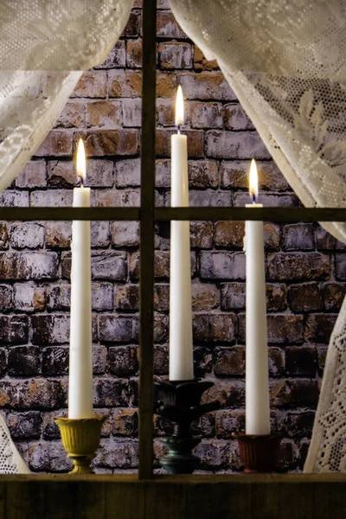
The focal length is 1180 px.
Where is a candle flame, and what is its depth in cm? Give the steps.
Location: (81, 160)
Opposite edges: (80, 137), (82, 182)
Span in the image = √((82 − 80)² + (182 − 137)²) = 45 px
Physical span ≈ 4.8 cm
Depth = focal length × physical span / span in the image = 1180 × 4.8 / 45 = 125.9 cm
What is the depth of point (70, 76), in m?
1.170
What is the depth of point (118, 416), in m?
1.923
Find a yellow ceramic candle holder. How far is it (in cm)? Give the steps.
Location: (80, 440)
Opposite edges: (80, 419), (81, 473)
Span in the image = √((81 − 80)² + (473 − 419)²) = 54 px
Physical span ≈ 5.2 cm
Depth = focal length × physical span / span in the image = 1180 × 5.2 / 54 = 113.6 cm
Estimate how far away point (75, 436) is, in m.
1.109
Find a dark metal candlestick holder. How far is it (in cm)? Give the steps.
Location: (182, 419)
Opposite edges: (178, 473), (184, 381)
Span in the image = √((184 − 178)² + (473 − 381)²) = 92 px
Physical span ≈ 8.7 cm
Depth = focal length × physical span / span in the image = 1180 × 8.7 / 92 = 111.6 cm
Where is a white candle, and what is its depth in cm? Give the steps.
Location: (180, 262)
Opposite edges: (180, 88), (180, 379)
Span in the image = 379 − 88 = 291 px
Physical span ≈ 28.2 cm
Depth = focal length × physical span / span in the image = 1180 × 28.2 / 291 = 114.4 cm
